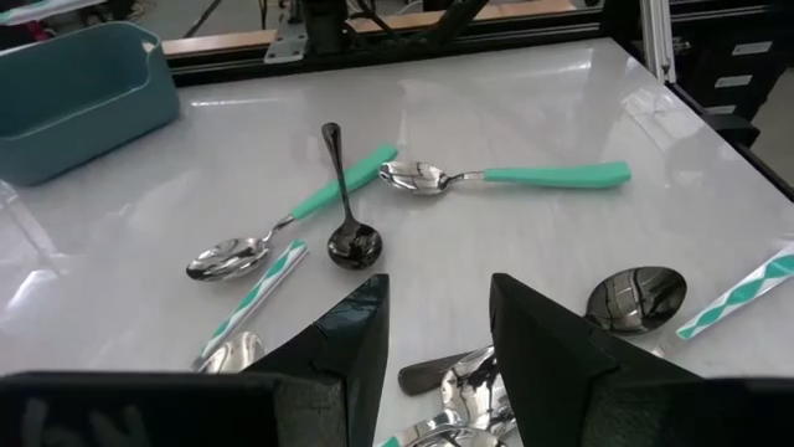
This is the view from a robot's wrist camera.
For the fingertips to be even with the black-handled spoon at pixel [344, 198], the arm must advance 21 centimetres.
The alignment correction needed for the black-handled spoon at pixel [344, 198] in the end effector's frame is 6 centimetres left and 3 centimetres down.
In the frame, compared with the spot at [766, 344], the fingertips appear higher.
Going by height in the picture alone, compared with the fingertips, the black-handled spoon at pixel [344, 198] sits higher.
